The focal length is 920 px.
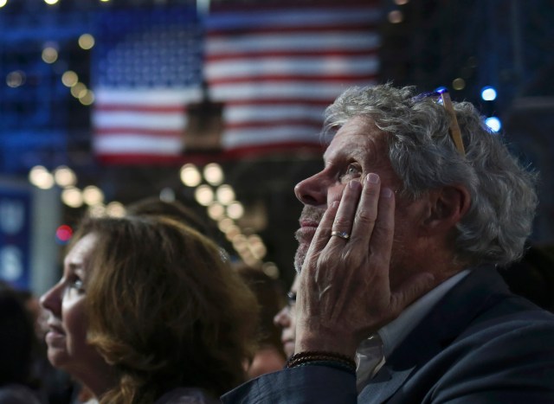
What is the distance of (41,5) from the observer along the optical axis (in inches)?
823

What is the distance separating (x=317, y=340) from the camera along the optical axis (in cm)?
215

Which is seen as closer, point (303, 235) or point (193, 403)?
point (303, 235)

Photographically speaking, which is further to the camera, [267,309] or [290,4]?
[290,4]

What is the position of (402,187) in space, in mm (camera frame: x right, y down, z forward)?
(326, -38, 2393)

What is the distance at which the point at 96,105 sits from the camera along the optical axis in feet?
43.1

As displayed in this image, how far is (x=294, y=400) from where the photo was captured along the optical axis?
203cm

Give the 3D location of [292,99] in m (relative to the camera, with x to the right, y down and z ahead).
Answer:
(0.19, -1.29, 11.62)

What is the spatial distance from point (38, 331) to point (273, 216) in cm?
1966

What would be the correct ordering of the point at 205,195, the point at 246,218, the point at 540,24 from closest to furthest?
the point at 540,24
the point at 205,195
the point at 246,218

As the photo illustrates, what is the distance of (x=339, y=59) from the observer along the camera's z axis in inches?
443

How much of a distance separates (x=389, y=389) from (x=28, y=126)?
19.1 meters

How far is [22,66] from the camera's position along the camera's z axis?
21.1m

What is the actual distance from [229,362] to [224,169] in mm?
16171

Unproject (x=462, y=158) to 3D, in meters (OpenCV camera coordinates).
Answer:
(0.48, -0.11, 2.39)

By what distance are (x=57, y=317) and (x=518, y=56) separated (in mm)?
2507

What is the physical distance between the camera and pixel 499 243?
7.98 feet

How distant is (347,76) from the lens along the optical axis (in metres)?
11.2

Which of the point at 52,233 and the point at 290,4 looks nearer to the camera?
the point at 290,4

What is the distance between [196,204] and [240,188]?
3.33 metres

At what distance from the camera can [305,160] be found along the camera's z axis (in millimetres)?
17531

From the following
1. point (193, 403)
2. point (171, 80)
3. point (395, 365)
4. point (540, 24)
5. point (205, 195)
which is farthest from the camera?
point (205, 195)

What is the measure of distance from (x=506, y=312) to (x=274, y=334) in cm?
290
